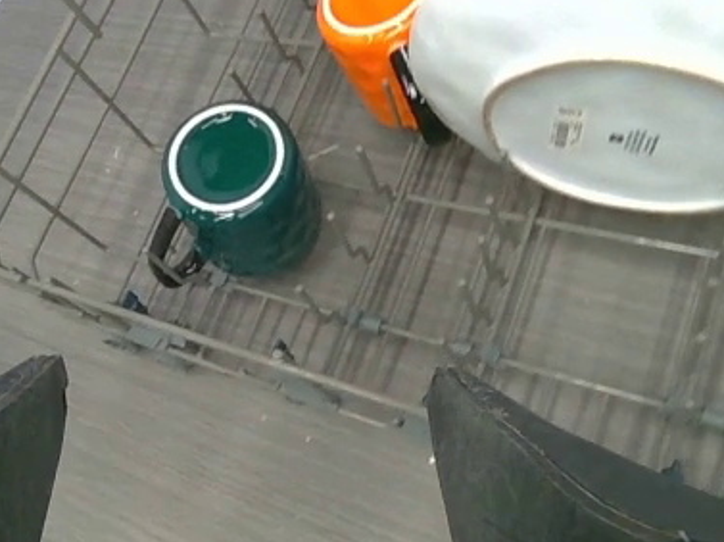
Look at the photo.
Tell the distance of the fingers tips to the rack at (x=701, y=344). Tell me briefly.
Measured from the fingertips, the rack at (x=701, y=344) is 369 mm away.

